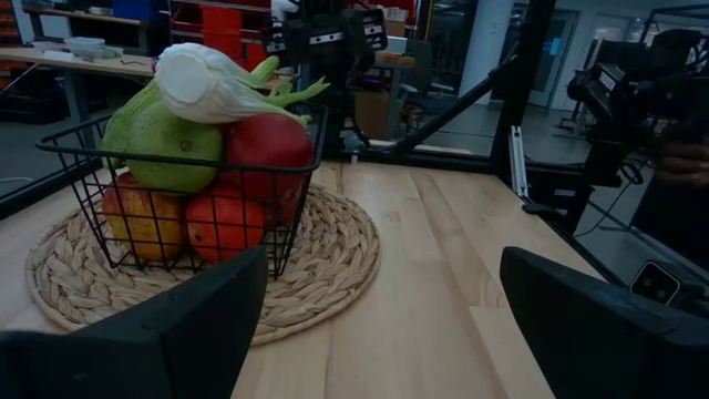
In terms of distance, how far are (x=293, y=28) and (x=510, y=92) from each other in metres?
0.449

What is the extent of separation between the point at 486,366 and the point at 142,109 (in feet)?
1.164

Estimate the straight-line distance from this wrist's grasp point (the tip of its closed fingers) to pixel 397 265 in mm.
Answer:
313

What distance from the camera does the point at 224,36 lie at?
6.946 ft

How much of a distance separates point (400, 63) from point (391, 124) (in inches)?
18.48

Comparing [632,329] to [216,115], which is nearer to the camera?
[632,329]

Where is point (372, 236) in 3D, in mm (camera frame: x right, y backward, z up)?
(20, -447, -42)

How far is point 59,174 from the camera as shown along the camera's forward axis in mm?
504

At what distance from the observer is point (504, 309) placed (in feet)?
1.203

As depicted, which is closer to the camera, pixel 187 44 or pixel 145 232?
pixel 187 44

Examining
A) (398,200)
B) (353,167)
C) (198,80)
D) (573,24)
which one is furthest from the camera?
(573,24)

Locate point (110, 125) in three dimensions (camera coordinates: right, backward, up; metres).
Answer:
(-0.209, -0.301, 0.065)

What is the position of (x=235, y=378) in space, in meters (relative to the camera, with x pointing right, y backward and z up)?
(-0.029, -0.086, -0.042)

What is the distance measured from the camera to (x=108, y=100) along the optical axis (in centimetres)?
322.4

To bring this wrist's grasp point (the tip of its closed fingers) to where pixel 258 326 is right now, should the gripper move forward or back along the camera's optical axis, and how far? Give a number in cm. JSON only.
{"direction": "forward", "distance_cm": 18.4}

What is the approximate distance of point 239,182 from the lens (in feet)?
1.030

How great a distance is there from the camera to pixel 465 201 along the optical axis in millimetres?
621

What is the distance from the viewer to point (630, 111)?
0.727m

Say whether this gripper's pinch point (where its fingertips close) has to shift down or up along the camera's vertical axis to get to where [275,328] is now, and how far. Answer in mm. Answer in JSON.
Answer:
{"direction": "down", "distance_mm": 85}

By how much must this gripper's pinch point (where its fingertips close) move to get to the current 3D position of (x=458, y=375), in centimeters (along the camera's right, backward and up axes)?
(7.1, -17.5, -11.8)

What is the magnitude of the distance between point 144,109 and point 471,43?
5.351 meters

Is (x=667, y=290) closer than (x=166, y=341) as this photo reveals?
No

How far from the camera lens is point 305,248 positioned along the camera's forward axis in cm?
40.6

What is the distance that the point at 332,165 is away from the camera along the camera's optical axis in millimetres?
701

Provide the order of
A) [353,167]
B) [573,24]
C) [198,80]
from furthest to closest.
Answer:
1. [573,24]
2. [353,167]
3. [198,80]

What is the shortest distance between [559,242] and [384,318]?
333 millimetres

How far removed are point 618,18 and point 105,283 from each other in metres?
5.928
